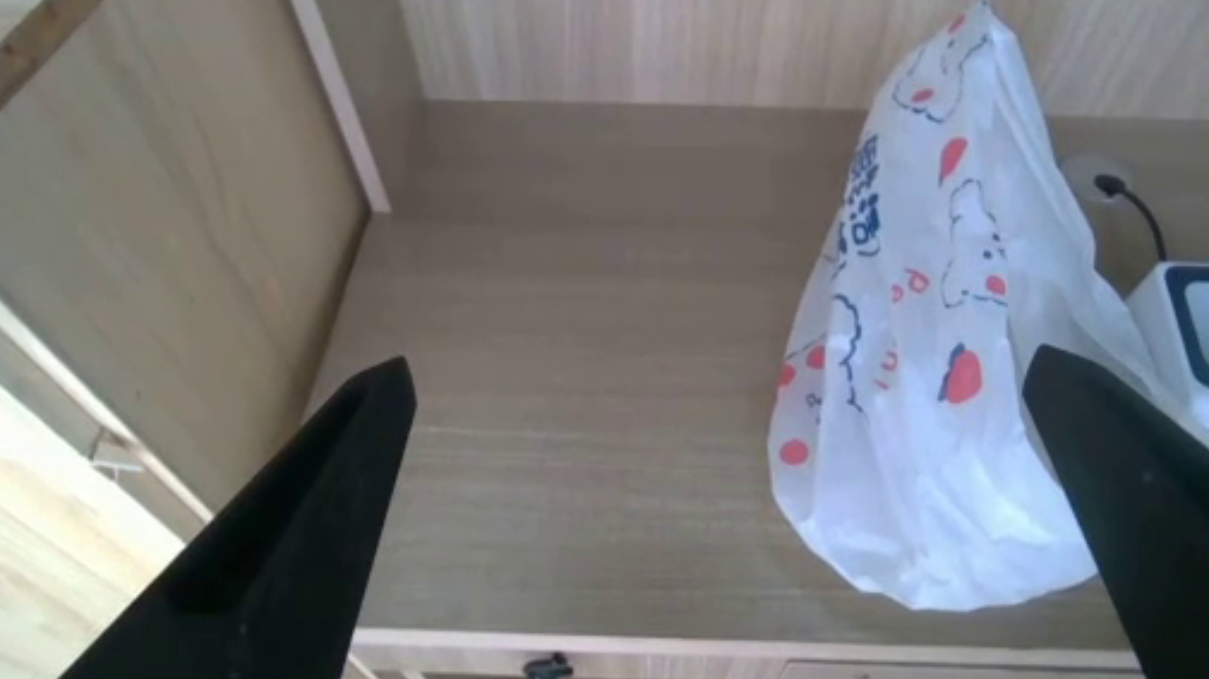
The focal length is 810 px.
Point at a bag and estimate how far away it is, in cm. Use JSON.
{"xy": [929, 377], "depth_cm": 37.2}
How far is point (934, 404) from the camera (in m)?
0.367
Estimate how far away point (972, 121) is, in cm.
41.8
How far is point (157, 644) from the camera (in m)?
0.076
